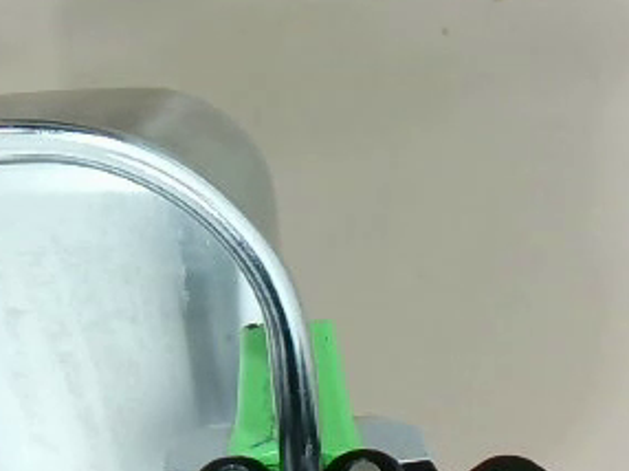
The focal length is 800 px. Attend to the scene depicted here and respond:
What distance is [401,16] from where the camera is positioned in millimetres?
319

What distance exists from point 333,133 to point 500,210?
0.081 metres

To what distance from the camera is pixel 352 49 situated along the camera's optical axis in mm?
325

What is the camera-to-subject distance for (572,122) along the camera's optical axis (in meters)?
0.329

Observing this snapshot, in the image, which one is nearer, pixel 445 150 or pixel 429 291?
pixel 445 150

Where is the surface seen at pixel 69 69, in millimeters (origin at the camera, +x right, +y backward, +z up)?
(-108, -337, 73)

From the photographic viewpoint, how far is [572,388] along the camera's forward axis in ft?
1.234

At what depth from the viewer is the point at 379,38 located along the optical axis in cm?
32.3

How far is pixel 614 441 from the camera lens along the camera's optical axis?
1.267 ft

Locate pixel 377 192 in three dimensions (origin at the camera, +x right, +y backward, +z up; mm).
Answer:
(27, -347, 19)

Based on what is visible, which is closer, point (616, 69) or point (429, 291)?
point (616, 69)

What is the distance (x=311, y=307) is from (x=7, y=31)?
18.7cm

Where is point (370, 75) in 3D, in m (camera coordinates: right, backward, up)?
(0.024, -0.329, 0.066)

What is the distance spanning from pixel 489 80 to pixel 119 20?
0.159 meters

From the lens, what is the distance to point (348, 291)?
0.366m

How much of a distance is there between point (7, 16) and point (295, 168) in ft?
0.481

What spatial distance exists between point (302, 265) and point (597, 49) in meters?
0.161

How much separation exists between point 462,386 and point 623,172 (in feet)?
0.418

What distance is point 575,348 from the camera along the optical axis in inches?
14.49

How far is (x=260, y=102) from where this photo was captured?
33.6 cm
